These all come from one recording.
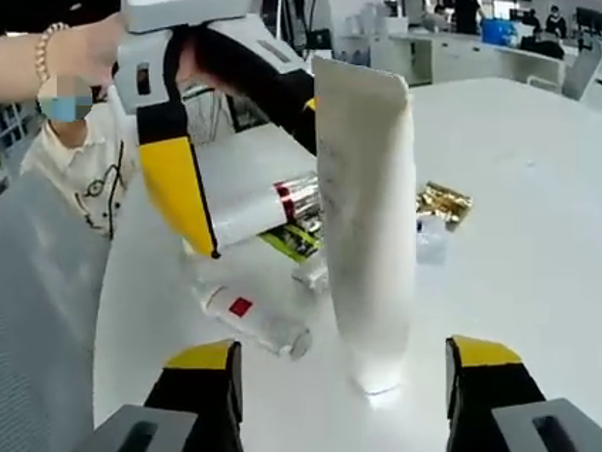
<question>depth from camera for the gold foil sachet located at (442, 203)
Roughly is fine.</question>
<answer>approx. 12 in</answer>
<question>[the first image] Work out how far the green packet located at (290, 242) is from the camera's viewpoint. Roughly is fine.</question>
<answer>approx. 12 in</answer>
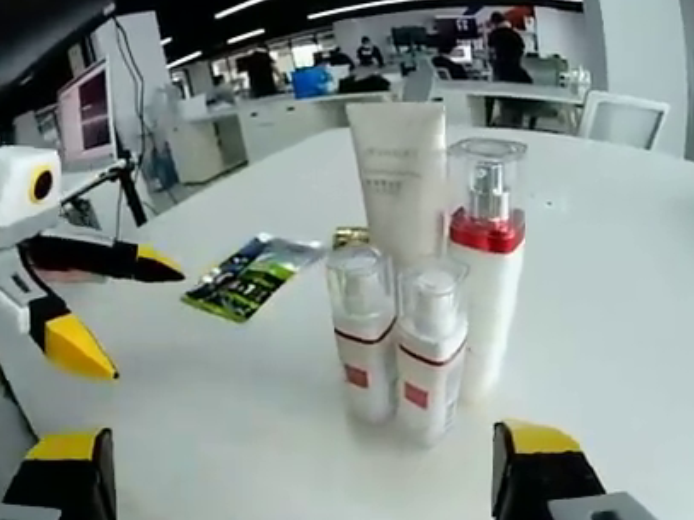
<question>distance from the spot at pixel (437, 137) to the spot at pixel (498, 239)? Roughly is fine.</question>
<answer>approx. 2 in</answer>
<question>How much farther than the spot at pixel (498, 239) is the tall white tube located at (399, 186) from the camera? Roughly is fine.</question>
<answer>approx. 1 in</answer>
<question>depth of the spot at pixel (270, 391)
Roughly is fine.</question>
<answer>approx. 10 in</answer>
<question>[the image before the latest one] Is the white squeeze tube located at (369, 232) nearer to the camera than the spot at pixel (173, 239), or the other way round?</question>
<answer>the white squeeze tube located at (369, 232)</answer>
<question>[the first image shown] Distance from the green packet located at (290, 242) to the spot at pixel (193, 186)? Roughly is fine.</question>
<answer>approx. 8 in</answer>
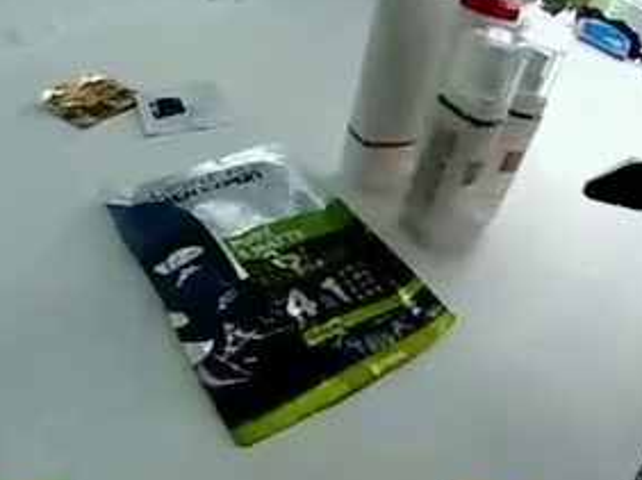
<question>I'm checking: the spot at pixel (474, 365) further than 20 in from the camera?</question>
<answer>nope</answer>
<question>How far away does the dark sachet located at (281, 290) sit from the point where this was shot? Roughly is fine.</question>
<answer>approx. 9 in</answer>
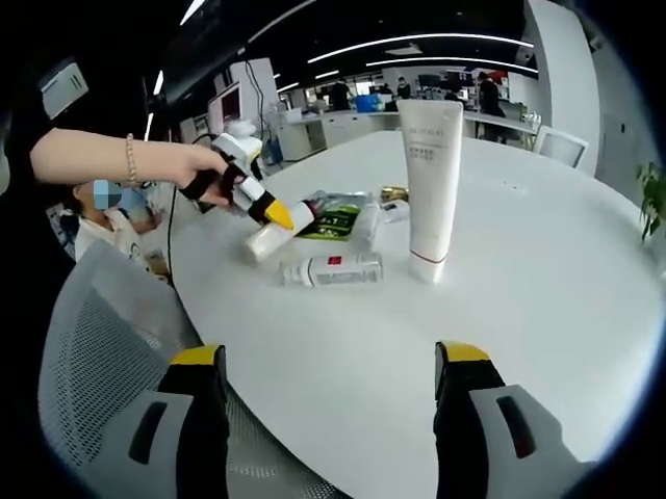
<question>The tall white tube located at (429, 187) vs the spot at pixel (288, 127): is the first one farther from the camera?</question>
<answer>nope</answer>
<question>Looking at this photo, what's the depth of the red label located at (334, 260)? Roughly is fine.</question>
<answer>approx. 10 in</answer>
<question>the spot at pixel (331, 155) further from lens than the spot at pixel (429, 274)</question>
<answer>yep</answer>
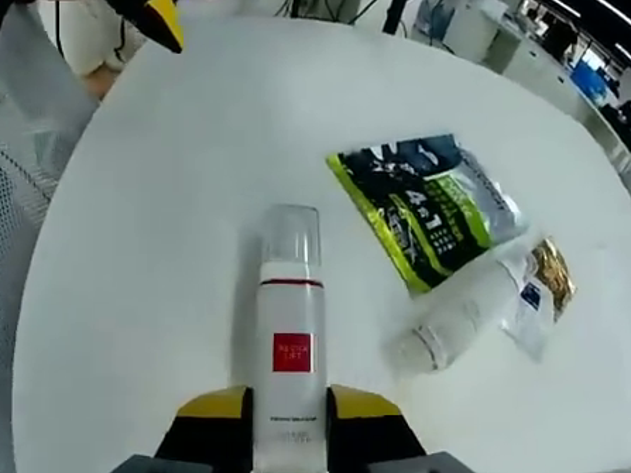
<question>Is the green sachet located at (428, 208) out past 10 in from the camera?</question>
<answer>nope</answer>
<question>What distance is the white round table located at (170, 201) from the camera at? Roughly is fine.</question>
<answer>approx. 7 in</answer>
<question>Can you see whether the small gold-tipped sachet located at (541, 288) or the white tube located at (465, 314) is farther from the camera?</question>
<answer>the small gold-tipped sachet</answer>
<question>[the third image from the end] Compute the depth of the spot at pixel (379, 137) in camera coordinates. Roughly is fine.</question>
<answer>approx. 11 in</answer>
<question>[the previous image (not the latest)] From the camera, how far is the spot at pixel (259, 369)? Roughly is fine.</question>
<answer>approx. 7 in</answer>
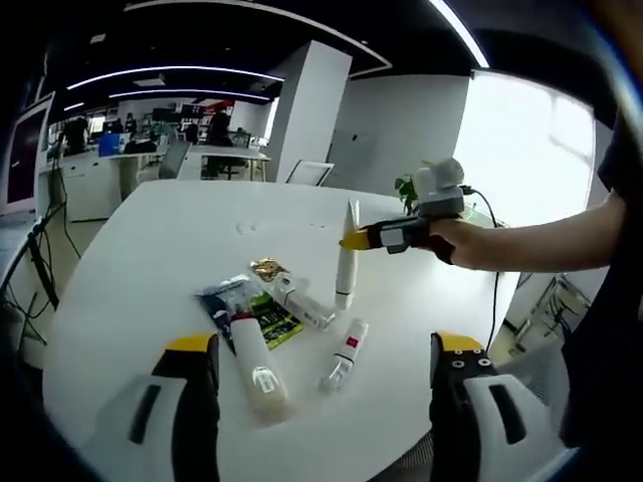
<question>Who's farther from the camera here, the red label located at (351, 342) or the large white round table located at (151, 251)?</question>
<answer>the large white round table</answer>
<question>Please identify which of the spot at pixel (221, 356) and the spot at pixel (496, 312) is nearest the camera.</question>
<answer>the spot at pixel (221, 356)</answer>
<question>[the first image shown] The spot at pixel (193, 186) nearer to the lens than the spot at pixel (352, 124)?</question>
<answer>nope</answer>
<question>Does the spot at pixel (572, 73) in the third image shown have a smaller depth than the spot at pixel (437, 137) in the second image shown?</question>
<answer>nope</answer>
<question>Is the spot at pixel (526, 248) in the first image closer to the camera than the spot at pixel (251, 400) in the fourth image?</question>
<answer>nope</answer>
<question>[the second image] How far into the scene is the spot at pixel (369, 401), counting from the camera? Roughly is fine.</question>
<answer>approx. 8 in</answer>
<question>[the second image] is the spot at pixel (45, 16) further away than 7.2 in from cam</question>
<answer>yep</answer>
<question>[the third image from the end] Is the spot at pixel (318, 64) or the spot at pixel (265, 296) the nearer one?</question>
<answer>the spot at pixel (265, 296)</answer>
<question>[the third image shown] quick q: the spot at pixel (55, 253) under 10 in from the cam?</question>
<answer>yep</answer>
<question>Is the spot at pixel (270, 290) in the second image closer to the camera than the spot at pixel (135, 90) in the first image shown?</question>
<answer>nope</answer>
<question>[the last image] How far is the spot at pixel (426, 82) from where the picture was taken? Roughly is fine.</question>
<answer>approx. 84 in</answer>
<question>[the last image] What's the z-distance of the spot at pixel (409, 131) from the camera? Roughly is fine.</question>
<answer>approx. 99 in</answer>
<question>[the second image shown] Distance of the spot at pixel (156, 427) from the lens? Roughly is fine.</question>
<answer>approx. 9 in</answer>
